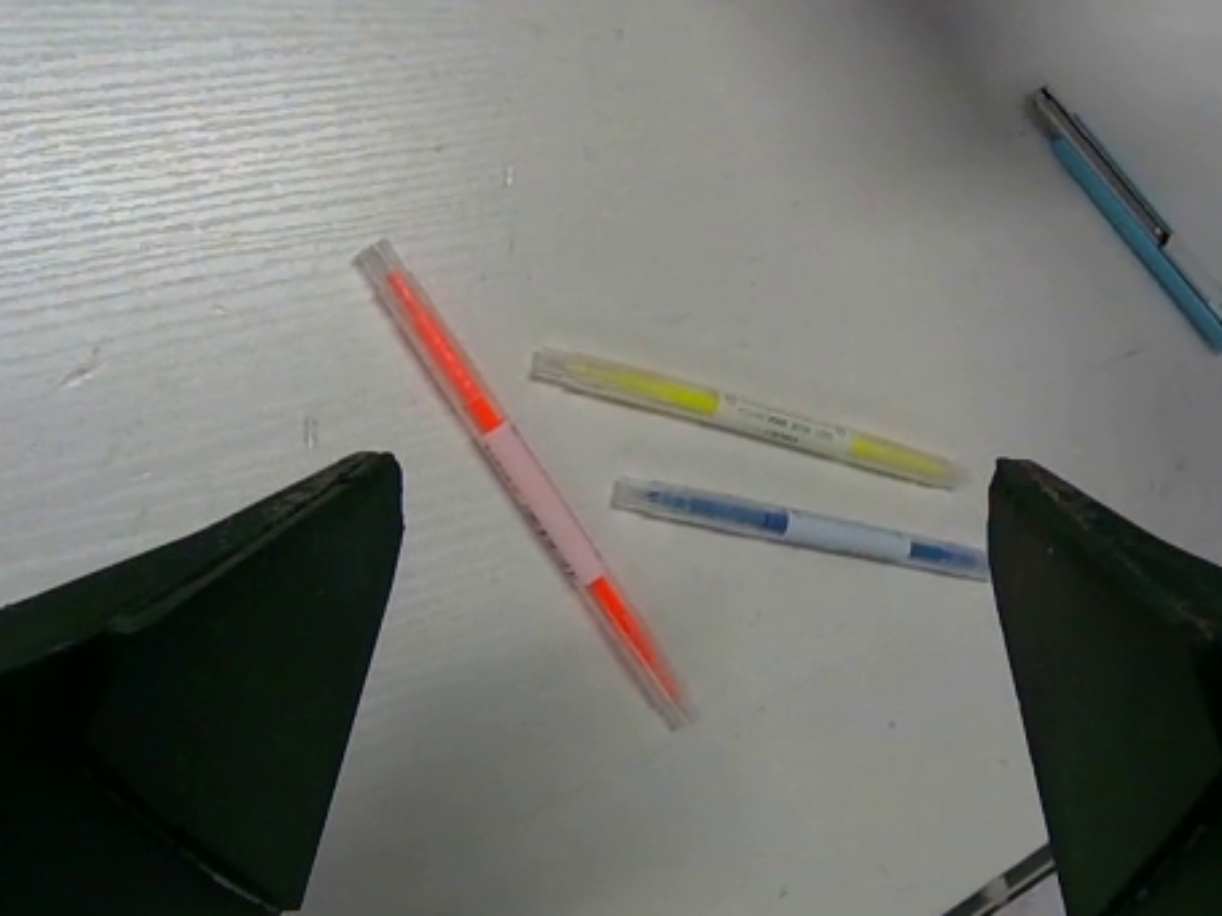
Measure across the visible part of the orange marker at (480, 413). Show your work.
Actual size ~ 15.1 cm
Edge pixels: (369, 247), (684, 715)
Apparent size = sqrt((684 - 369)**2 + (715 - 247)**2) = 564 px
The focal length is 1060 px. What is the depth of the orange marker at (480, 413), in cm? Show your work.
Distance = focal length * actual size / apparent size = 1060 * 15.1 / 564 = 28.4 cm
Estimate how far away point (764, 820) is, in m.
0.31
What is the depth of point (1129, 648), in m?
0.10
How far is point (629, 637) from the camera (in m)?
0.28
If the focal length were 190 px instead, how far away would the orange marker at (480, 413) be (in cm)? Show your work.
Distance = focal length * actual size / apparent size = 190 * 15.1 / 564 = 5.1 cm
